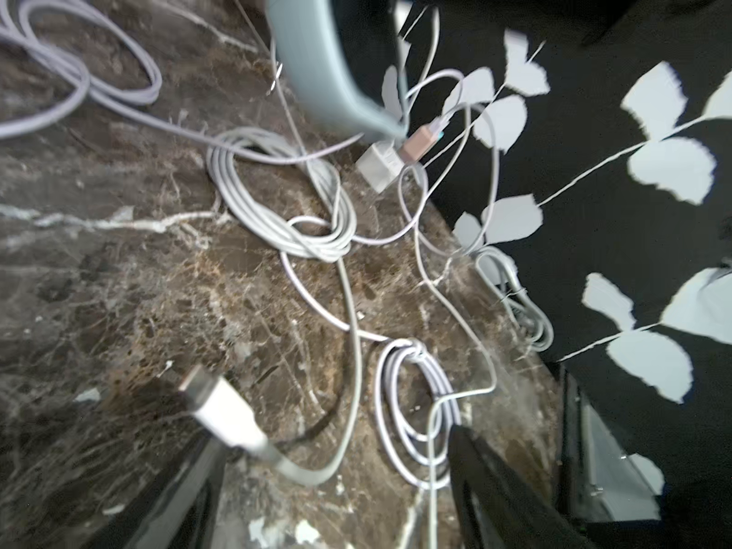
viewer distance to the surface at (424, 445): 23.0 cm
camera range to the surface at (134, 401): 12.2 cm
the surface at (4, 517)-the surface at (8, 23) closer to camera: the surface at (4, 517)
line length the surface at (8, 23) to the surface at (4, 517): 23.9 cm
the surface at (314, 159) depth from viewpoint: 29.6 cm
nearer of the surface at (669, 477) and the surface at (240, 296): the surface at (240, 296)
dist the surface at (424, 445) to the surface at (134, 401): 18.8 cm
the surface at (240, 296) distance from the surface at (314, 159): 16.6 cm
